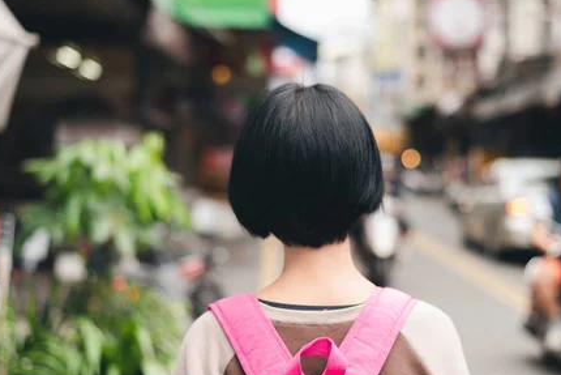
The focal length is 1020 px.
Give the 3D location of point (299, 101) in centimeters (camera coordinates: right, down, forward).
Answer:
(4, -18, 215)

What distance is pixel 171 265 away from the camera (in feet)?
33.0

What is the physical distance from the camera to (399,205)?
14289mm

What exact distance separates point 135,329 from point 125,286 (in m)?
1.90

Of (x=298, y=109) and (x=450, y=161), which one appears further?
(x=450, y=161)

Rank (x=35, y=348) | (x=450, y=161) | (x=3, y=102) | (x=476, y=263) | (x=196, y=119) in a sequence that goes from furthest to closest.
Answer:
(x=450, y=161)
(x=196, y=119)
(x=476, y=263)
(x=35, y=348)
(x=3, y=102)

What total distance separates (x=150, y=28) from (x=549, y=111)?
20.1 meters

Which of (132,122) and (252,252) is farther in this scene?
(252,252)

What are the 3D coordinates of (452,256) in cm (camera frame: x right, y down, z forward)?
(345, 139, 2049)

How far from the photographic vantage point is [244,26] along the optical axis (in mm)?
16814

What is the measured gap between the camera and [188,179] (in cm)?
2782

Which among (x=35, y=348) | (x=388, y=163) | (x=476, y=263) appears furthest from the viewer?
(x=476, y=263)

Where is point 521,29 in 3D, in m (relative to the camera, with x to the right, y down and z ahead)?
(8.91, -5.85, 37.50)

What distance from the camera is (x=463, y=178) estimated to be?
4885cm

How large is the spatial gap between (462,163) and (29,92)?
132 ft

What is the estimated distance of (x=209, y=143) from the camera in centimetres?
3445

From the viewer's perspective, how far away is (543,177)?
20564mm

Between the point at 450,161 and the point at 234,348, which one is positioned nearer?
the point at 234,348

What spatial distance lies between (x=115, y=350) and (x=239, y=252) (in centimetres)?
1414

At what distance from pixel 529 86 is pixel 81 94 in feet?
69.6

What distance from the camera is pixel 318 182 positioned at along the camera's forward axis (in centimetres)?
210

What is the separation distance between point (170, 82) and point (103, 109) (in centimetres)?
619

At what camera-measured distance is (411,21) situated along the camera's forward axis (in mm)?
76730
